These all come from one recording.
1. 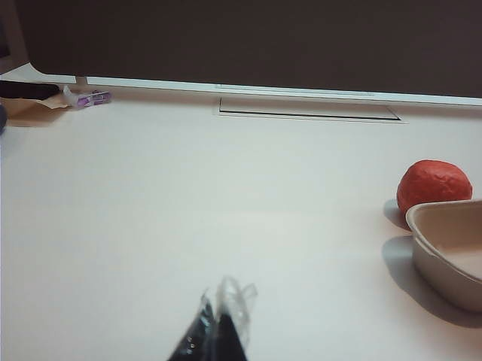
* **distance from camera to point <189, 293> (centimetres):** 28.9
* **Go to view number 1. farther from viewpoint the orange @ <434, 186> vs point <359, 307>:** orange @ <434, 186>
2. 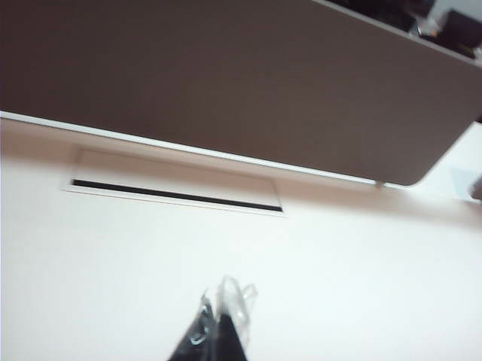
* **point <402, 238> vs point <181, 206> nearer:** point <181, 206>
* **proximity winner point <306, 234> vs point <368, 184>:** point <306, 234>
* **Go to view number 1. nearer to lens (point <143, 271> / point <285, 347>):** point <285, 347>
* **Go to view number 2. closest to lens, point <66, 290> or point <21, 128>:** point <66, 290>
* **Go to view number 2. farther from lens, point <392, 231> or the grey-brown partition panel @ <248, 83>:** point <392, 231>
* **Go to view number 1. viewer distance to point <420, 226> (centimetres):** 33.1
